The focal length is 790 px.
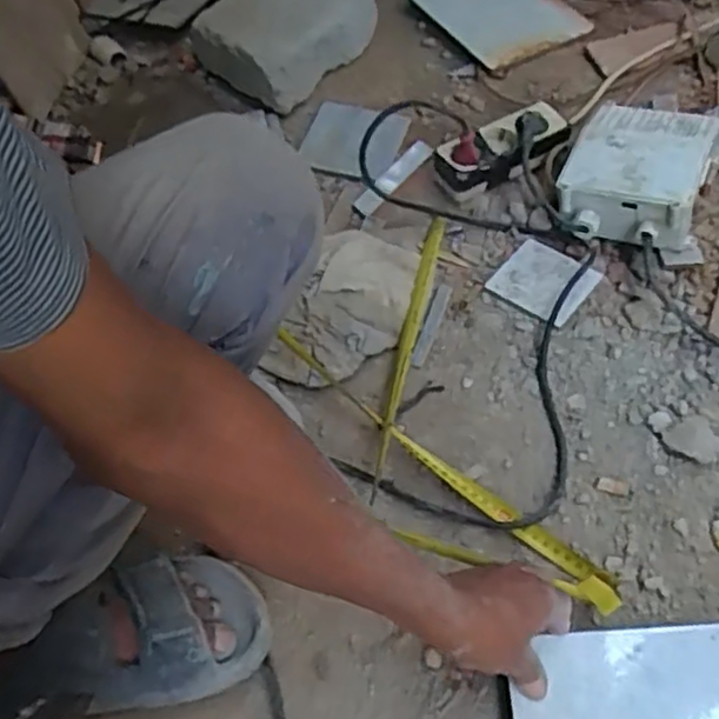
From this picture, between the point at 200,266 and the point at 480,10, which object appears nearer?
the point at 200,266

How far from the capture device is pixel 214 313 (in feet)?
1.391

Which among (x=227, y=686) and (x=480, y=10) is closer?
(x=227, y=686)

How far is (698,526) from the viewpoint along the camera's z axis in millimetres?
646

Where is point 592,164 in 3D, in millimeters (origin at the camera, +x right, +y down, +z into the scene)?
(241, -202, 794)

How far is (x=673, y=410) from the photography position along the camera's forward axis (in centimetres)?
70.3

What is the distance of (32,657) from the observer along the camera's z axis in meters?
0.562

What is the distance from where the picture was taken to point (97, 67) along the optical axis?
3.519ft

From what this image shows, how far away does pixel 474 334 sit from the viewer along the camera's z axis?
0.781m

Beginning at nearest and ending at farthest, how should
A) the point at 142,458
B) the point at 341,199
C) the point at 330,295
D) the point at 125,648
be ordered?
1. the point at 142,458
2. the point at 125,648
3. the point at 330,295
4. the point at 341,199

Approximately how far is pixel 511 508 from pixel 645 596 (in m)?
0.122

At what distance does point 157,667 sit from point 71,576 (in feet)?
0.369

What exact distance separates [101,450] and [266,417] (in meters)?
0.082

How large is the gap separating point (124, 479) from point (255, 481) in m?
0.063

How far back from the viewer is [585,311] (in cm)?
77.2

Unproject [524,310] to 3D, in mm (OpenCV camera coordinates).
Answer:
(166, -50, 785)

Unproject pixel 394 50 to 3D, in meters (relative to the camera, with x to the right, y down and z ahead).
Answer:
(0.048, -0.416, 1.034)

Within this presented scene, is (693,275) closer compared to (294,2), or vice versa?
(693,275)

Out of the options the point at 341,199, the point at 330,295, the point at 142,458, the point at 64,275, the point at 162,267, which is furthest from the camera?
the point at 341,199

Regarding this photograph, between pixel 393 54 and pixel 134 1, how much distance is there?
411 millimetres

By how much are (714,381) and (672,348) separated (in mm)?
49

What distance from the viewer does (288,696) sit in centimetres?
60.0

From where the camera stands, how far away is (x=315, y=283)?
0.781 m
